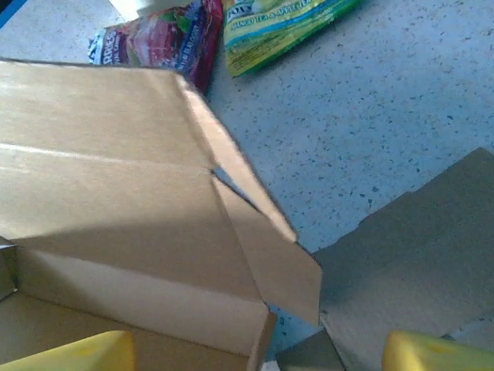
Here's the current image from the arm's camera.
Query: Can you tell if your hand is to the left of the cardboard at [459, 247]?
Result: yep
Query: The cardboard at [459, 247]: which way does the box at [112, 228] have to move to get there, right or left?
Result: right
